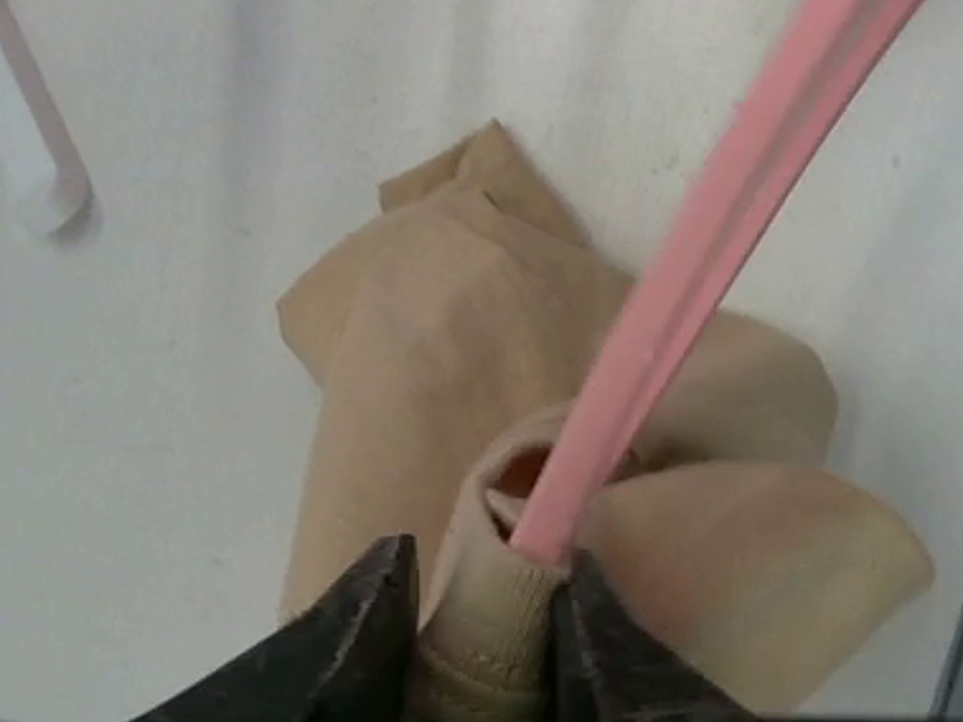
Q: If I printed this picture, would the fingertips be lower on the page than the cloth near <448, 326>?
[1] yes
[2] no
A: [1] yes
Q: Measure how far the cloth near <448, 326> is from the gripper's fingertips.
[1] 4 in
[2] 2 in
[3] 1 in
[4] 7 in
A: [4] 7 in
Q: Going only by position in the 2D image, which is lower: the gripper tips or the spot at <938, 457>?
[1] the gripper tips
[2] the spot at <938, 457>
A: [1] the gripper tips
